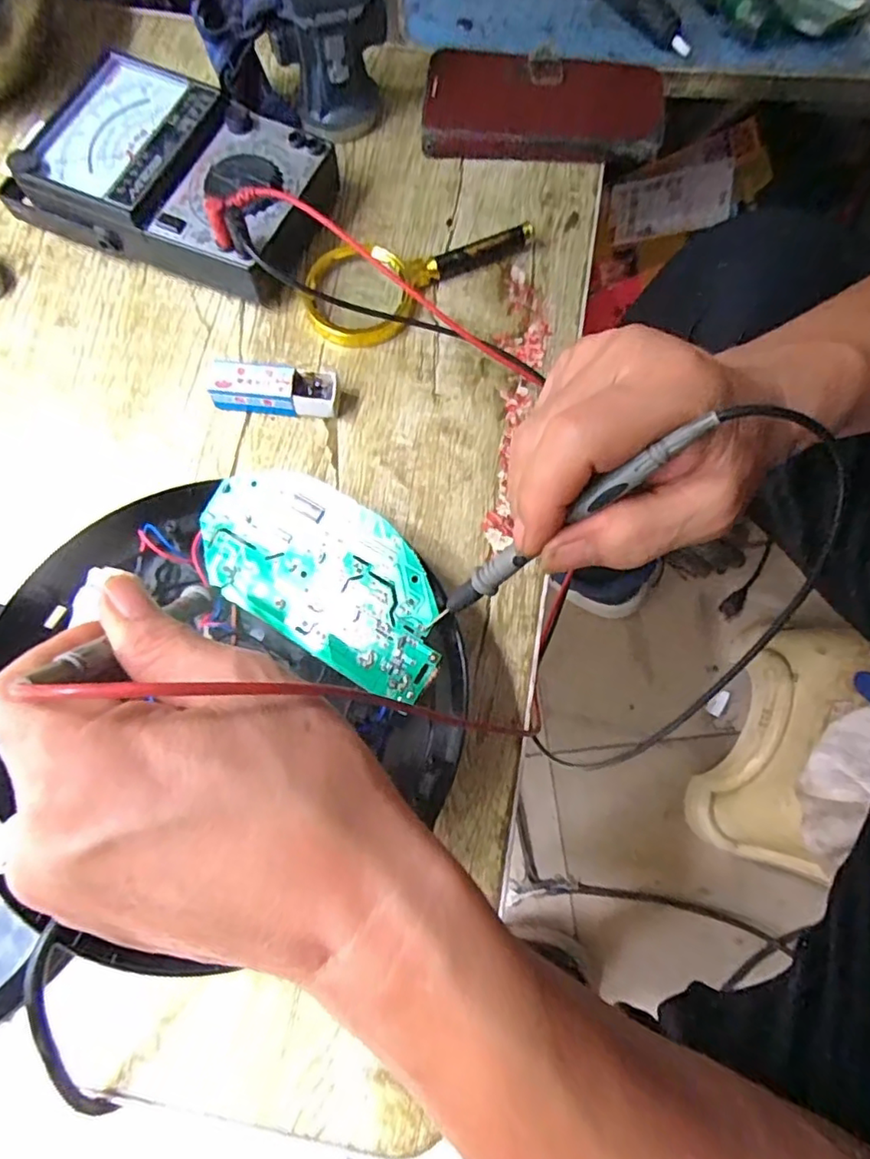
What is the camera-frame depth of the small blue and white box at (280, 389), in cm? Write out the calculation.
Edges: (208, 384), (337, 395)
Physical size across the line of sight ≈ 7.7 cm
Size in the image = sqrt((337 - 208)^2 + (395 - 384)^2) = 129 px
Focal length ≈ 600 px
Distance = focal length * physical size / size in the image = 600 * 7.7 / 129 = 35.8 cm
